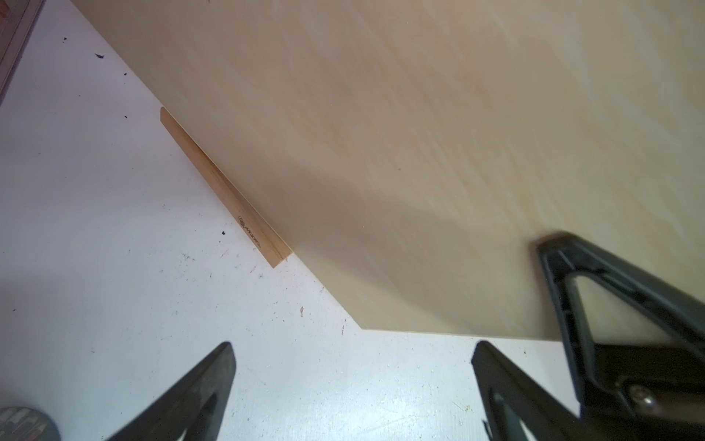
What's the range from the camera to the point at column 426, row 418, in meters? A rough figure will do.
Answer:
0.31 meters
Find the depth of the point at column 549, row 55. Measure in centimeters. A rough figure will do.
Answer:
7 centimeters
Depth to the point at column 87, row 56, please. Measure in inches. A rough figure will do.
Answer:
12 inches
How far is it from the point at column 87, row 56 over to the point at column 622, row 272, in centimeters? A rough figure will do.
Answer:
51 centimeters
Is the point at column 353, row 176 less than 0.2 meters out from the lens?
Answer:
Yes
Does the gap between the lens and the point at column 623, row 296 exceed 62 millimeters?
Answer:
Yes
